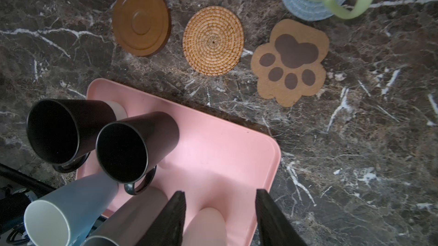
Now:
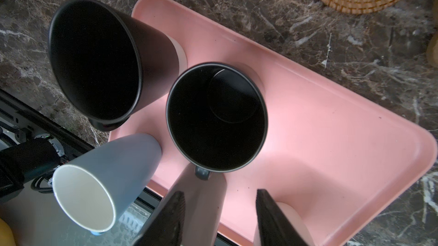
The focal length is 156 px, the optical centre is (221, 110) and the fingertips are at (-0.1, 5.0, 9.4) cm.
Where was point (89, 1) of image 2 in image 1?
[49, 100]
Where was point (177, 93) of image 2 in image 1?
[103, 140]
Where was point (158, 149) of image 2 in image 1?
[114, 185]
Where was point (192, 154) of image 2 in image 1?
[115, 177]
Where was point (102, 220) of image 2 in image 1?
[61, 245]
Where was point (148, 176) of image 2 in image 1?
[104, 206]
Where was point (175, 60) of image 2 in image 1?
[112, 117]
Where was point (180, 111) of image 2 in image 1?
[110, 151]
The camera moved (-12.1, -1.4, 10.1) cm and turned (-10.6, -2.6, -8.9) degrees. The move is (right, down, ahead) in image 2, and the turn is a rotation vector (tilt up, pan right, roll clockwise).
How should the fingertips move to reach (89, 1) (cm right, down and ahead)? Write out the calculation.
In image 1: (49, 100)
Lens distortion: small, but non-square pixels can throw off triangulation
Depth ≈ 10.9 cm
Right of the camera ≈ -9.3 cm
Down from the camera ≈ -7.2 cm
Offset = (right, down, depth) − fingertips = (-9.3, -7.2, 10.9) − (-0.1, 5.0, 9.4) = (-9.2, -12.2, 1.5) cm
Between the fingers? no
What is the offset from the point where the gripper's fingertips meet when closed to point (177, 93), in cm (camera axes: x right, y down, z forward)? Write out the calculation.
In image 1: (103, 140)
Lens distortion: small
With the camera's turn undone = (103, 140) rotated by (10.6, 2.6, 8.9) degrees = (114, 93)
Parallax in x = 114 − 177 = -63 px
Pixels from centre = 114 − 221 = -107 px
Depth = (focal length × move right − pixels from centre × move ahead) ÷ parallax = (156 × (-12.1) − (-107) × 10.1) ÷ (-63) = (-1887.6 − (-1080.7)) ÷ (-63) = -806.9 ÷ (-63) = 12.8 cm
Right of the camera = (x − centre x) × depth ÷ focal length = (177 − 221) × 12.8 ÷ 156 = -3.6 cm
Down from the camera = (y − centre y) × depth ÷ focal length = (93 − 110) × 12.8 ÷ 156 = -1.4 cm
Offset = (right, down, depth) − fingertips = (-3.6, -1.4, 12.8) − (-0.1, 5.0, 9.4) = (-3.5, -6.4, 3.4) cm
Between the fingers? no
